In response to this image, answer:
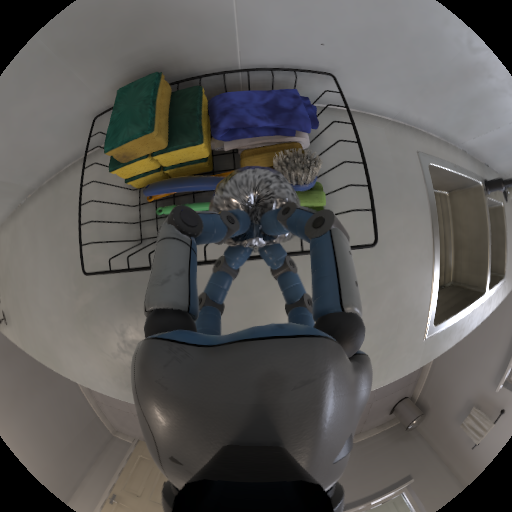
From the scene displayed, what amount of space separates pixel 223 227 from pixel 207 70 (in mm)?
244

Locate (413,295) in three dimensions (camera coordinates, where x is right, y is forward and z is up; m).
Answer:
(0.306, 0.271, -0.077)

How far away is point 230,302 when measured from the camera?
26.7 centimetres

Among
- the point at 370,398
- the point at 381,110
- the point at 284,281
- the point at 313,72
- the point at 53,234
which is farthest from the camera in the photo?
the point at 370,398

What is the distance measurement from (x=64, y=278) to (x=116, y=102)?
0.379m

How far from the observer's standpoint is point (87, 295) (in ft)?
0.871

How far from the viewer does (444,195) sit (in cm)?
43.0

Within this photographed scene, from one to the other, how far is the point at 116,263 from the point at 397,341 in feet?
1.799

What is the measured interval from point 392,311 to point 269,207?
1.037 ft

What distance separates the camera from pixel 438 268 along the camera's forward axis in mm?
266

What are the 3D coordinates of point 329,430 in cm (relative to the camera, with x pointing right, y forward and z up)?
(1.4, 2.3, -3.3)

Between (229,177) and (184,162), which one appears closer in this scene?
(229,177)

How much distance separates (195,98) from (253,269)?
0.240 meters

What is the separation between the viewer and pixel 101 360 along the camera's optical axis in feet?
0.906

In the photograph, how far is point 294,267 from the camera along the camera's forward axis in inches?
4.92

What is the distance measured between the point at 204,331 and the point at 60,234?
0.449 metres

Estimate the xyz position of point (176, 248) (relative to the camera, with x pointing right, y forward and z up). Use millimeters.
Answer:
(-26, 58, 2)

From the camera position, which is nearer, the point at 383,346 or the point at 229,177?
the point at 229,177

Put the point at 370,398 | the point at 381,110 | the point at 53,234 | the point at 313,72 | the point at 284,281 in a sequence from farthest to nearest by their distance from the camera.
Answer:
1. the point at 370,398
2. the point at 53,234
3. the point at 381,110
4. the point at 313,72
5. the point at 284,281

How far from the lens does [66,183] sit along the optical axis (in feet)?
0.814

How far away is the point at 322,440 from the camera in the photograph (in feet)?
0.069

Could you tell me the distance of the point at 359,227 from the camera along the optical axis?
0.262 m

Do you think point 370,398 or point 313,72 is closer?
point 313,72
